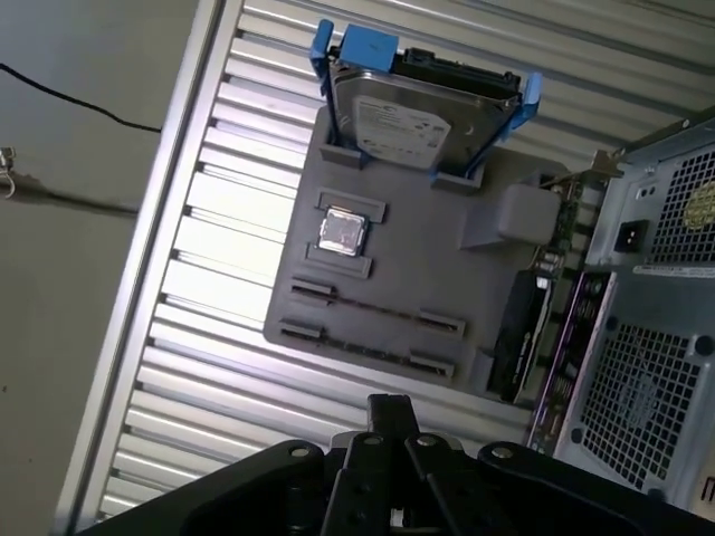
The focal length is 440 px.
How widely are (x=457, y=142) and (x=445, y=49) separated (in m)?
0.142

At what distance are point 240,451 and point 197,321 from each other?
119 millimetres

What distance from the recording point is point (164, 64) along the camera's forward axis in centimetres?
120.0

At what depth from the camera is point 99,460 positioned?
1.257 feet

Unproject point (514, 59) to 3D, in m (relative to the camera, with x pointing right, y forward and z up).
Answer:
(0.133, 0.373, 0.181)

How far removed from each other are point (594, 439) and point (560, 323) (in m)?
0.113

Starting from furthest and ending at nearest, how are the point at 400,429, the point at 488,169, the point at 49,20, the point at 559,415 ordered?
the point at 49,20 > the point at 488,169 > the point at 559,415 > the point at 400,429

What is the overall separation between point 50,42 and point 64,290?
2.226ft

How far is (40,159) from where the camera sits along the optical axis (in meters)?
1.195

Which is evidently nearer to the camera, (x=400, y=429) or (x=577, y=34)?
(x=400, y=429)

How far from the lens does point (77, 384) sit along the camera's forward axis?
119.7 cm

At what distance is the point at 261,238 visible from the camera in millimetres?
378

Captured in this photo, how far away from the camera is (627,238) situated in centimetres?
33.9

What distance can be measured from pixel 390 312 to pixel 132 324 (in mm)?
226

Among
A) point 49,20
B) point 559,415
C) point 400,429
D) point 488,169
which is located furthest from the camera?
point 49,20

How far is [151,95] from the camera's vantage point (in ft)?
3.931

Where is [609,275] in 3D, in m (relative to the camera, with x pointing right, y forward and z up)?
(0.183, 0.320, -0.002)

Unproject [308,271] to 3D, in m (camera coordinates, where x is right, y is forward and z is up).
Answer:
(-0.041, 0.367, 0.001)

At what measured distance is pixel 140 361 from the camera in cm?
38.4

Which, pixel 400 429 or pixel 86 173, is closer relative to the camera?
pixel 400 429

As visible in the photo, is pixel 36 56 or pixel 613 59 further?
pixel 36 56

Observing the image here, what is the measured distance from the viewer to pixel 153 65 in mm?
1198

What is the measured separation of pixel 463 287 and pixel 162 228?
0.262m
